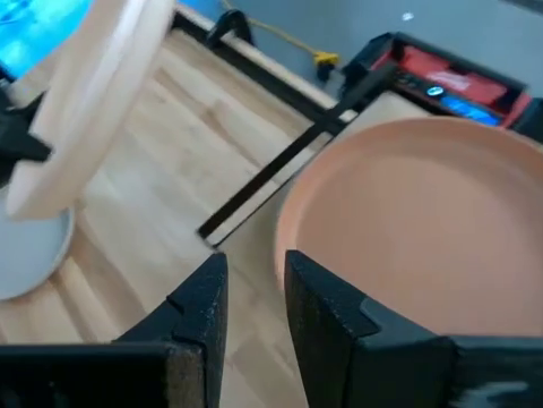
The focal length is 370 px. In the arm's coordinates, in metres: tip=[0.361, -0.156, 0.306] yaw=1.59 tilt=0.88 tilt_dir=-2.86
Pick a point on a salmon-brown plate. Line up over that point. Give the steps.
Salmon-brown plate: pixel (419, 215)
Going straight down, the gripper lands at: (323, 358)
Error right in the picture ~ 0.087 m
Error up in the picture ~ 0.081 m
Picture right, in the arm's axes = (cos(yaw), sin(yaw)) = (cos(1.59), sin(1.59)) = (-0.019, 1.000)
Picture up, in the arm's axes = (-sin(yaw), cos(yaw)) = (-1.000, -0.019)
Move = error right * picture right + error up * picture up = 0.087 * (-0.019, 1.000) + 0.081 * (-1.000, -0.019) = (-0.083, 0.085) m
Goal = tip + move = (0.361, -0.156) + (-0.083, 0.085) = (0.278, -0.071) m
Length of the move = sqrt((-0.083)**2 + 0.085**2) = 0.119 m
Lined up to begin with (within 0.02 m)? 0.119 >= 0.02, so no
